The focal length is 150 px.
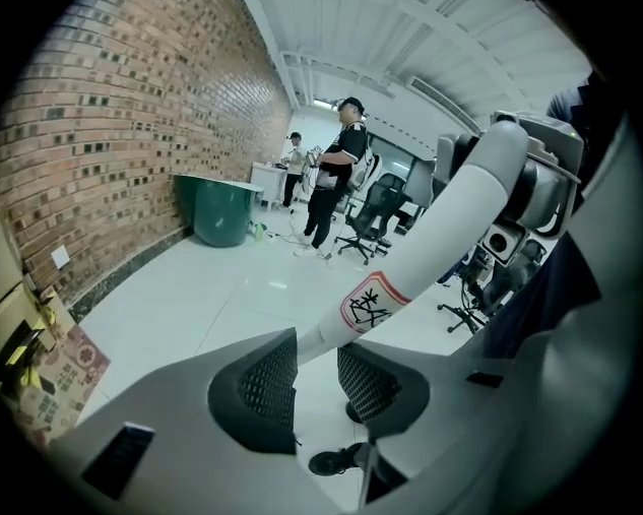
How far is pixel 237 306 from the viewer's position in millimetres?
867

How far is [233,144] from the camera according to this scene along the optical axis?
1469 mm

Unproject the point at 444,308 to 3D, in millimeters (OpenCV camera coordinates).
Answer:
(1581, 665, 1646)

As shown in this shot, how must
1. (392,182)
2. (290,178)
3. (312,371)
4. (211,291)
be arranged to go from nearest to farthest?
(312,371)
(211,291)
(392,182)
(290,178)

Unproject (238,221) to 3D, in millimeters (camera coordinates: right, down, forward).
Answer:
(-712, -302, 1190)

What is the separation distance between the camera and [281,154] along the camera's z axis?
11.694ft

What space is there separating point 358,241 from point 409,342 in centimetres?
148.3

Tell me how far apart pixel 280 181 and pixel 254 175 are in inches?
21.76

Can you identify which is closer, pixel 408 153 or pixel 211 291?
pixel 211 291

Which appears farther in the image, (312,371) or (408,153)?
(408,153)

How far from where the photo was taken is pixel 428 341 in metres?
1.07

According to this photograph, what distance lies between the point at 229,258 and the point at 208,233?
0.28 metres

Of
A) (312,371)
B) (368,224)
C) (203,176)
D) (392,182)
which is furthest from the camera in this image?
(368,224)

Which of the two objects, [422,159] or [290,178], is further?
[422,159]

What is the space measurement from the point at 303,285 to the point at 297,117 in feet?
14.05

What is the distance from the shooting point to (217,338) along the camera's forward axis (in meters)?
0.65

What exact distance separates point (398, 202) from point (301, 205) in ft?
8.73

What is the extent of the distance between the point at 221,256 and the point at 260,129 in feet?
7.33

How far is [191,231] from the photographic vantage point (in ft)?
4.19

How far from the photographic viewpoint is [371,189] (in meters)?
1.62

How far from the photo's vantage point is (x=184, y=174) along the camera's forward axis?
3.086 ft

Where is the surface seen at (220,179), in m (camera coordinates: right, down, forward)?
(-1.230, -0.955, 1.536)

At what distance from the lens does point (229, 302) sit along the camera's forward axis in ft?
2.85
